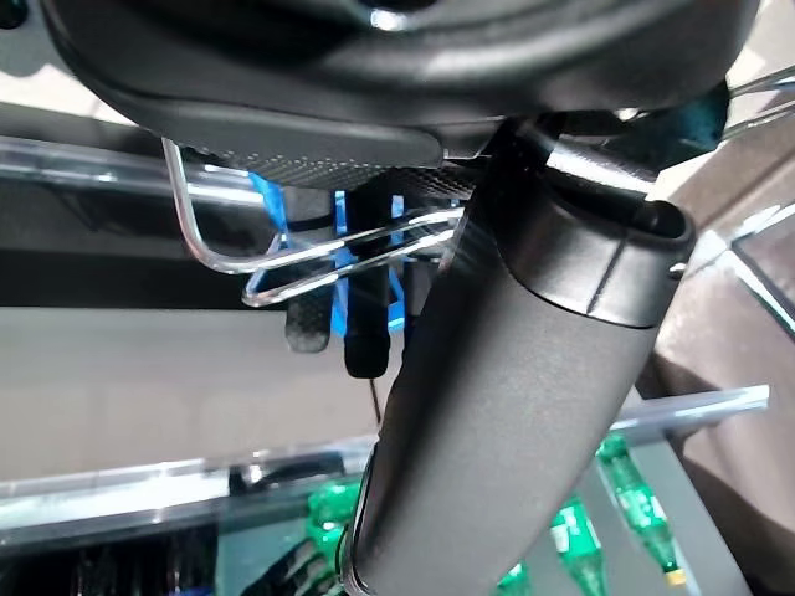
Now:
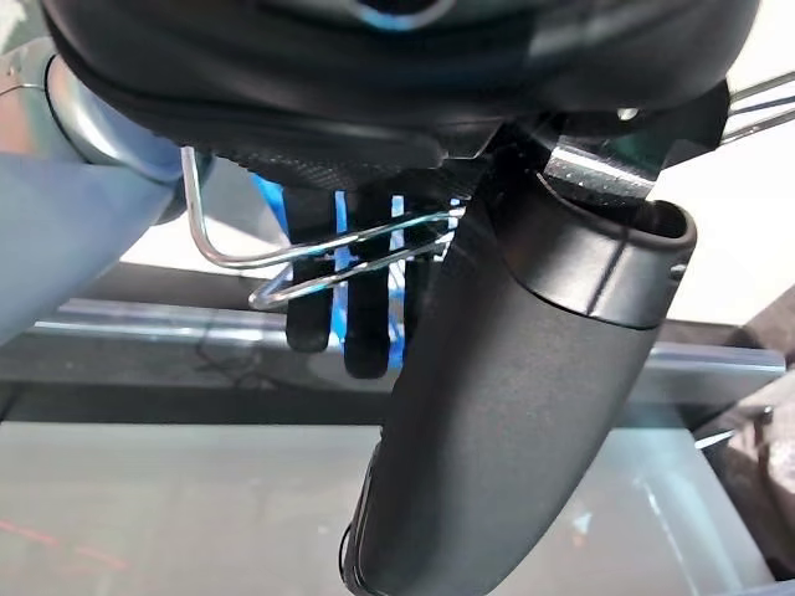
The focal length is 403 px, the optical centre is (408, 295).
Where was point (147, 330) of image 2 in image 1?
[46, 176]
